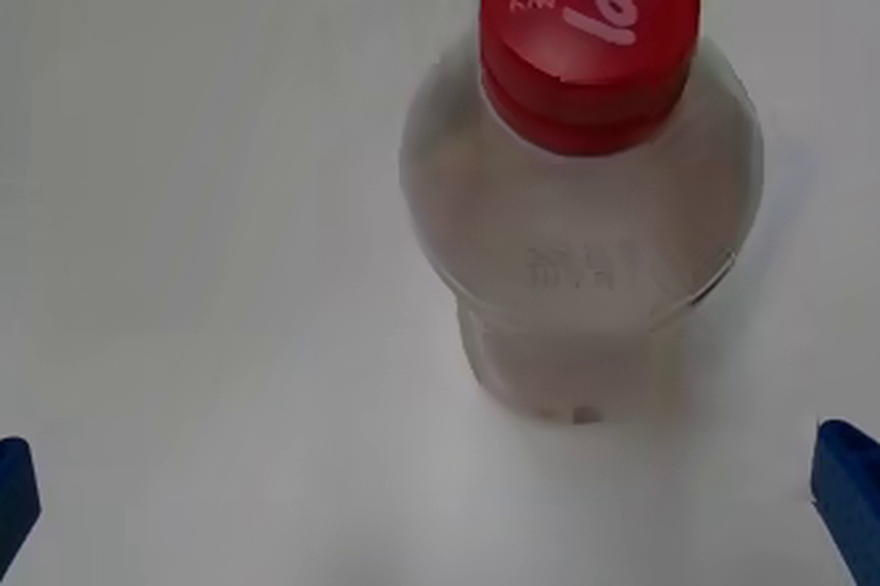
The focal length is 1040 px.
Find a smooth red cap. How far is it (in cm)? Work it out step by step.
Position in the image: (572, 25)
Edges: (479, 19), (695, 33)
Size in pixels = √((695 - 479)² + (33 - 19)²) = 216 px
Physical size ≈ 2.9 cm
Depth = focal length · physical size / size in pixels = 1040 · 2.9 / 216 = 14.0 cm
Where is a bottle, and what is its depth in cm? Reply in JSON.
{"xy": [585, 159], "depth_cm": 15.8}
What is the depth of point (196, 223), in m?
0.36
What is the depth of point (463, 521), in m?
0.32
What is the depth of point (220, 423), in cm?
33.7
